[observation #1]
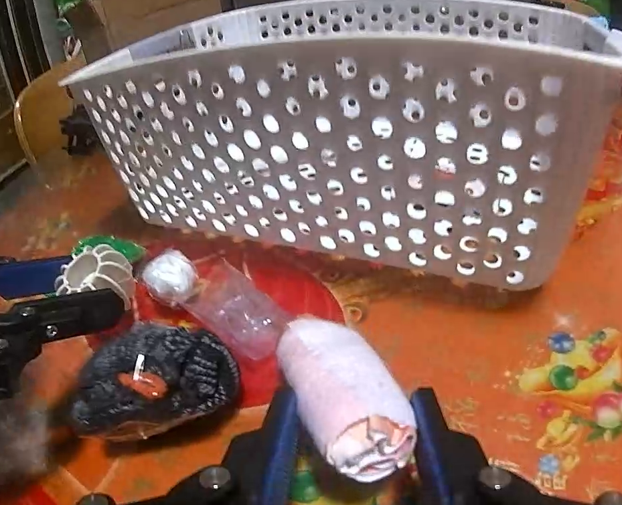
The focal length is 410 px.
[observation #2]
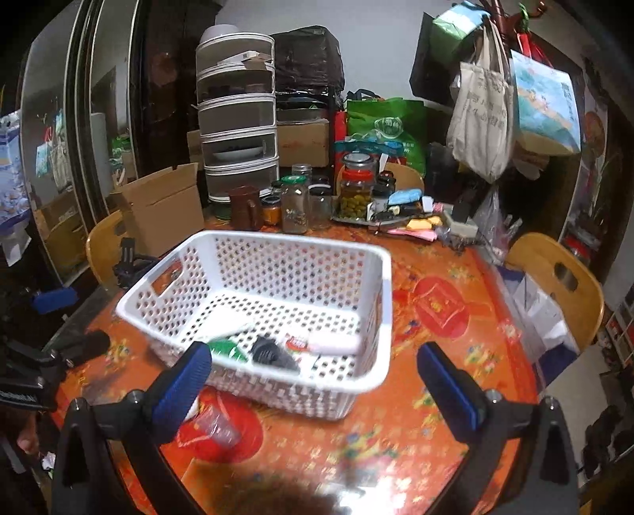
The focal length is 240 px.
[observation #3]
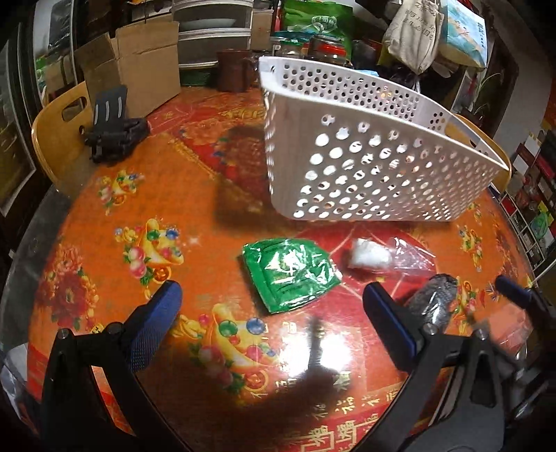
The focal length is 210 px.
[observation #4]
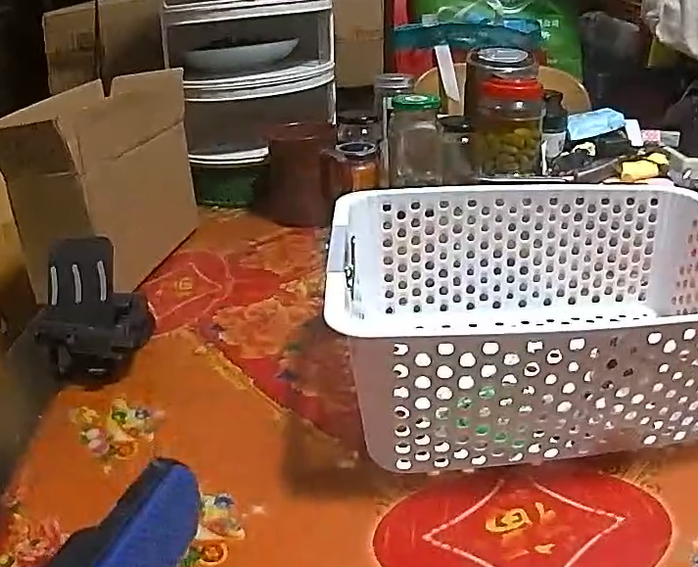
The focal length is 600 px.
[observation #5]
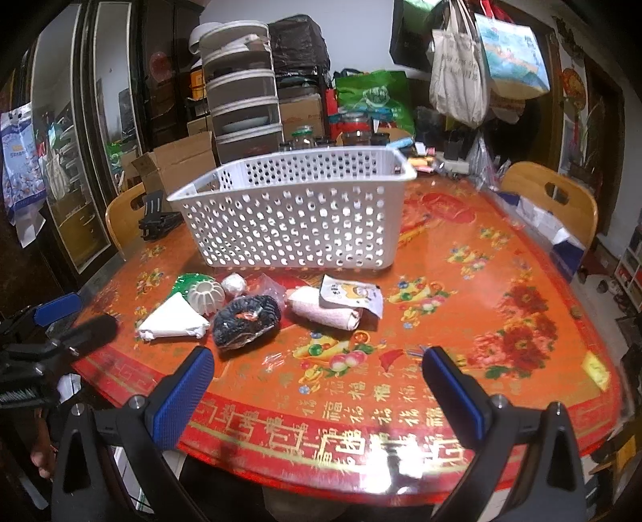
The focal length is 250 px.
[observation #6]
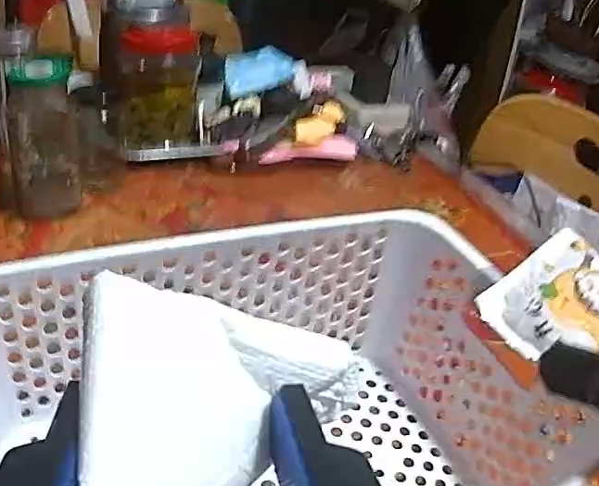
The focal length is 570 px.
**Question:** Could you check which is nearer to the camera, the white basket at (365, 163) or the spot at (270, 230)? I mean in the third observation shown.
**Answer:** white basket at (365, 163)

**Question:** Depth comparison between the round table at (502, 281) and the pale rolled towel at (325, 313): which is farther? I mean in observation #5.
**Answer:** round table

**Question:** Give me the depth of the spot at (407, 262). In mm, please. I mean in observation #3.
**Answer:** 174

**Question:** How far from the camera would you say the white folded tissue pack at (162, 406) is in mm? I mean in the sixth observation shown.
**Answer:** 109

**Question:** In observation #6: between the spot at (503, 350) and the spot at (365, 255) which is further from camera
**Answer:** spot at (365, 255)

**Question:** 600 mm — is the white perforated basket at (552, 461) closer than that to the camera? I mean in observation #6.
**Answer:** yes

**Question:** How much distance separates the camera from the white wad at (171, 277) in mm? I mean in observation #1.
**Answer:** 203

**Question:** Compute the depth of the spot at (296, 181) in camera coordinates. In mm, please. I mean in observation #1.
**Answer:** 180

